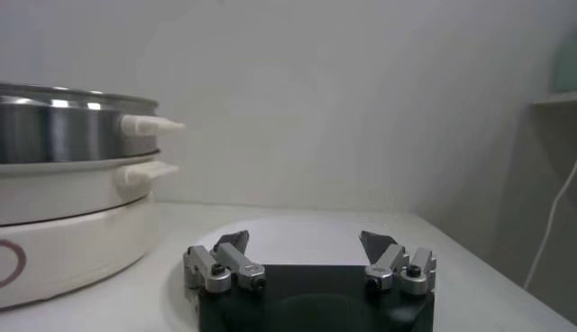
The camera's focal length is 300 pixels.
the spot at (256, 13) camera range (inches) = 25.6
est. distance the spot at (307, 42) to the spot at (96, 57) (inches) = 19.1
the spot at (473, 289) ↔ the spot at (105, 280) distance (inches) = 18.1
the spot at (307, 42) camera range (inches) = 25.9
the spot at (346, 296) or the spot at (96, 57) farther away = spot at (96, 57)
